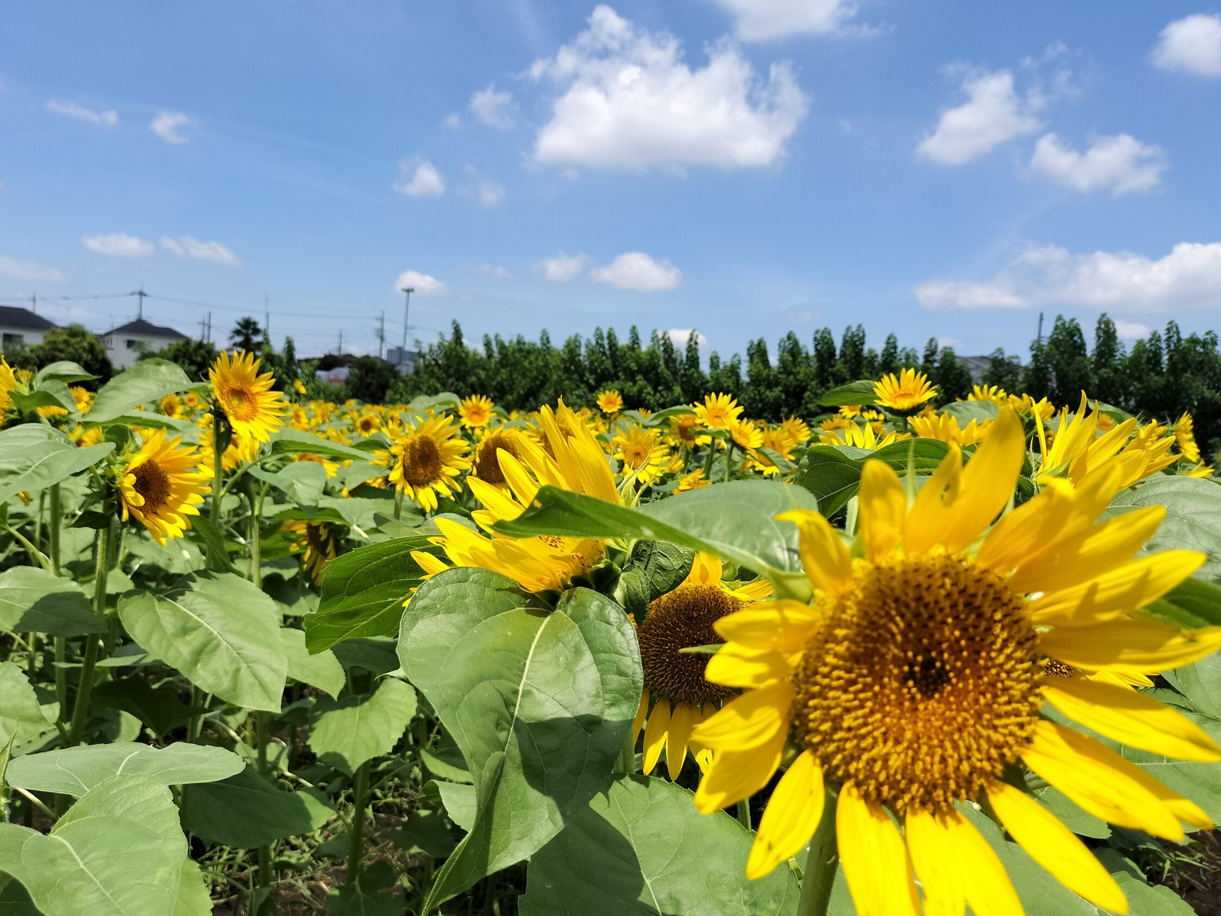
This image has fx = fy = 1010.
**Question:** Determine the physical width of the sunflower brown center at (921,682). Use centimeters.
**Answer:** 11.3 centimeters.

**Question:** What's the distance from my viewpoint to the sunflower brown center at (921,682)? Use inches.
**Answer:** 19.5 inches.

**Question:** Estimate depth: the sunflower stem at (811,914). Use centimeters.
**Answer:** 51.3 centimeters.

